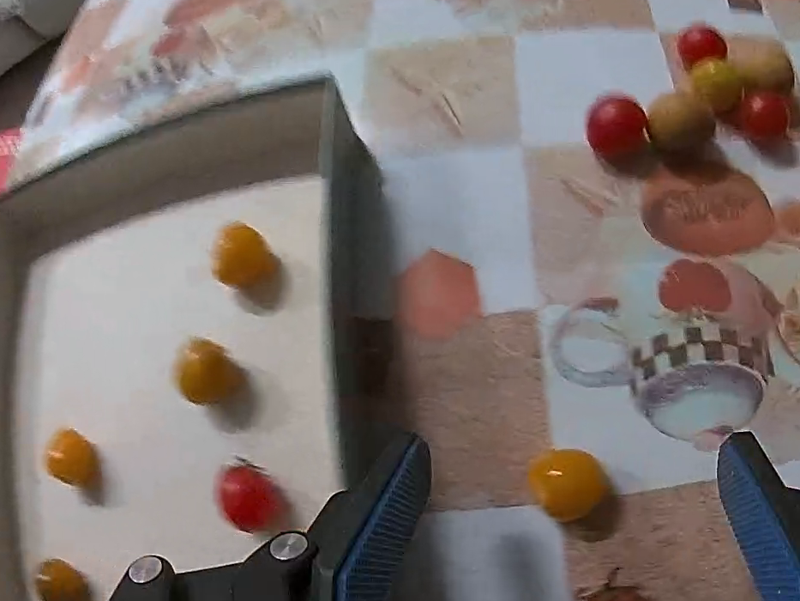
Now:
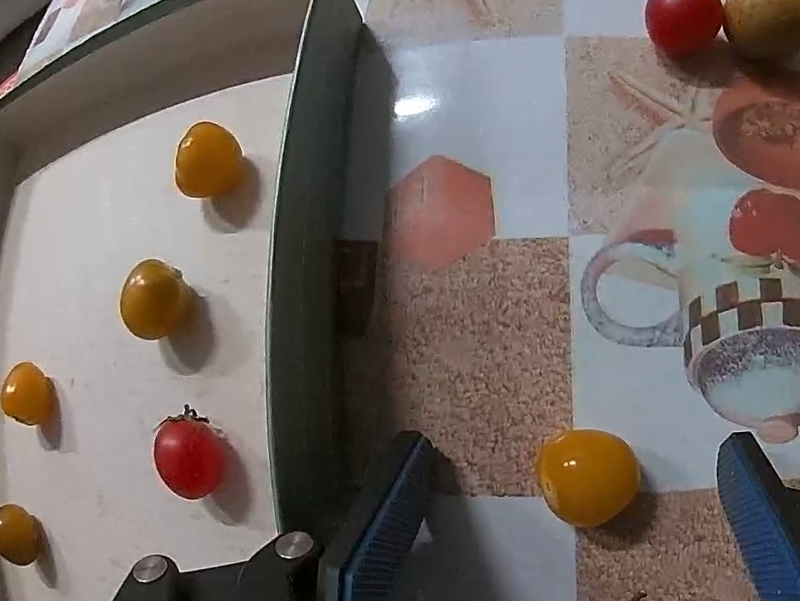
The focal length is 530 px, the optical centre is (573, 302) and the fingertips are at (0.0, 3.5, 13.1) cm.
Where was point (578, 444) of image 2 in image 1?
[558, 461]
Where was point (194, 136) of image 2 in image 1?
[229, 236]
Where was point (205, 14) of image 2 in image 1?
[224, 127]
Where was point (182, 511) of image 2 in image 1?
[236, 546]
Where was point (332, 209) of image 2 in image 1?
[350, 293]
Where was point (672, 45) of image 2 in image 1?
[607, 152]
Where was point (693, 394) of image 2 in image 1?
[640, 418]
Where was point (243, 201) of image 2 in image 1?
[272, 288]
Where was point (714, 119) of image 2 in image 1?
[643, 207]
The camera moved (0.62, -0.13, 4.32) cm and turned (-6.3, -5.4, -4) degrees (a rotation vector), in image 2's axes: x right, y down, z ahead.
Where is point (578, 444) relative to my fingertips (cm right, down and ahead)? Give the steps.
Match in image 1: (558, 461)
Lens distortion: small
Without the rotation = (558, 461) rotated by (6.3, 5.4, 4) degrees = (599, 400)
Disparity in y = 400 - 444 = -44 px
Pixels from centre = 400 - 302 = 98 px
Depth = (focal length · move down - pixels from centre · move ahead) / disparity = (530 · (-0.13) - 98 · 4.32) / (-44) = (-68.9 - 423.36) / (-44) = -492.26 / (-44) = 11.2 cm
Right of the camera = (x - centre x) · depth / focal length = (578 - 573) · 11.2 / 530 = 0.1 cm
Down from the camera = (y - centre y) · depth / focal length = (444 - 302) · 11.2 / 530 = 3.0 cm
From the fingertips = (right, down, depth) - fingertips = (0.1, 3.0, 11.2) - (0.0, 3.5, 13.1) = (0.1, -0.5, -1.9) cm
If I closed now, would that point be between the fingertips? yes
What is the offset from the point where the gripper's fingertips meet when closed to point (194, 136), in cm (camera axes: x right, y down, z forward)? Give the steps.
Match in image 1: (229, 236)
Lens distortion: too large to triangulate
Estimated depth ≈ 11.5 cm
Right of the camera ≈ -10.6 cm
Down from the camera ≈ -4.6 cm
From the fingertips = (right, down, depth) - fingertips = (-10.6, -4.6, 11.5) - (0.0, 3.5, 13.1) = (-10.6, -8.1, -1.6) cm
If I closed now, would that point be between the fingertips? no
